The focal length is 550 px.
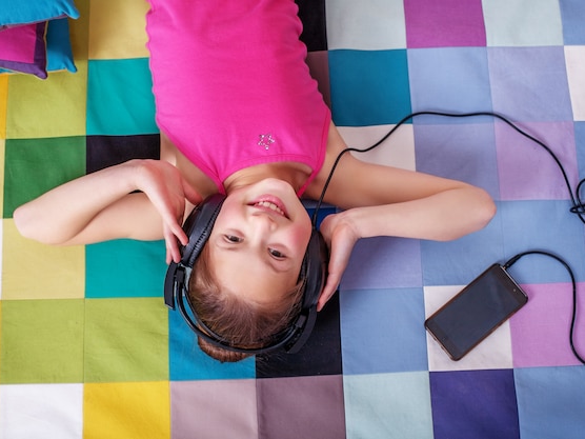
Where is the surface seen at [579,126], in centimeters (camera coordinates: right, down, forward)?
(65, -21, 124)

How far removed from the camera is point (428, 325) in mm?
1153

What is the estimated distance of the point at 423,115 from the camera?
123 centimetres

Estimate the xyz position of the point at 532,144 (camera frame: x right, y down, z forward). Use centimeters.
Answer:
(54, -17, 123)

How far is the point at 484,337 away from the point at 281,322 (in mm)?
466

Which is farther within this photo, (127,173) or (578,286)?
(578,286)

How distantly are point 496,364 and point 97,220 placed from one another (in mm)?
872

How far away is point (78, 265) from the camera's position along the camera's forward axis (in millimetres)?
1158

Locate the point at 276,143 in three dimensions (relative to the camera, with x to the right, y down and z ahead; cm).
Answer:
(-3, -15, 105)

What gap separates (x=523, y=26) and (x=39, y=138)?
3.68 feet

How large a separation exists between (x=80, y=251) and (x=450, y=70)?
91 centimetres

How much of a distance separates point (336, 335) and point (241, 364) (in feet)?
0.68

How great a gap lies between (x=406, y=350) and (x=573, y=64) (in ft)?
2.47

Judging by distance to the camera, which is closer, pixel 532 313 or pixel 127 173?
pixel 127 173

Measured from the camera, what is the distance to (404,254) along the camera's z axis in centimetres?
119

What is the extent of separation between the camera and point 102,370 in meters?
1.13

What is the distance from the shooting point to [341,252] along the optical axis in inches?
41.1

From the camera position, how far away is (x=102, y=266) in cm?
116

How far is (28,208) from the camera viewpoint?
1.07 m

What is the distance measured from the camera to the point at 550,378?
1.16 meters

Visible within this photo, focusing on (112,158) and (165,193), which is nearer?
(165,193)
